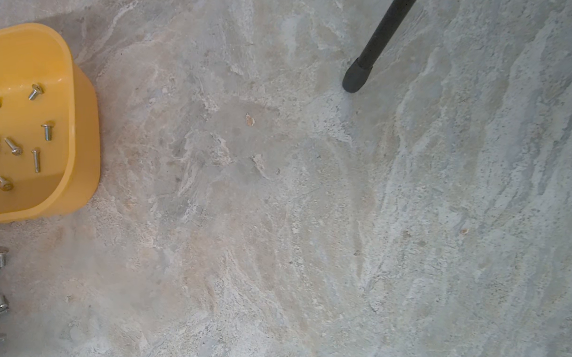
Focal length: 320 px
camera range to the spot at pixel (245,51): 32.5 centimeters
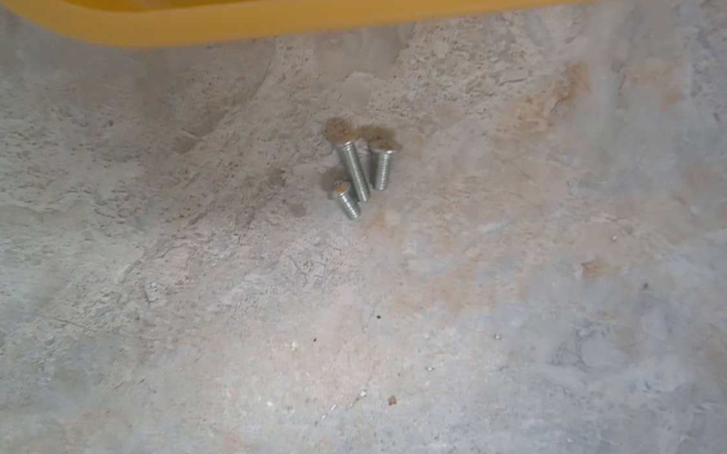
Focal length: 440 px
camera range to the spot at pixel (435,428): 18.0 centimeters
